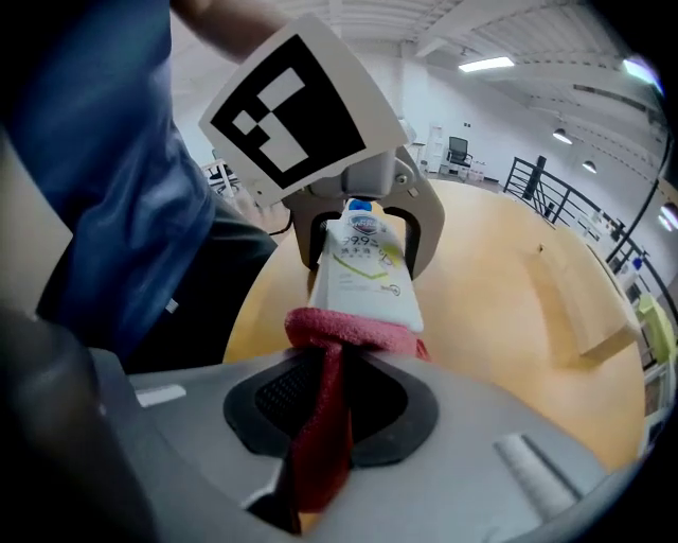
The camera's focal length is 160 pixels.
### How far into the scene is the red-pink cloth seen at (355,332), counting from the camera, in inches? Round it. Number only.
4

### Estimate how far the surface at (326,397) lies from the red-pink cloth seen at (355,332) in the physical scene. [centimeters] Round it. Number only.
4

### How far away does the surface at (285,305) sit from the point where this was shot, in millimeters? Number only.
176

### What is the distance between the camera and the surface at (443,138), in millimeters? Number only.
2643

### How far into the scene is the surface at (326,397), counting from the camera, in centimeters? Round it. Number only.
8

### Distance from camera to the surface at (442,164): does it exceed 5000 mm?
nope

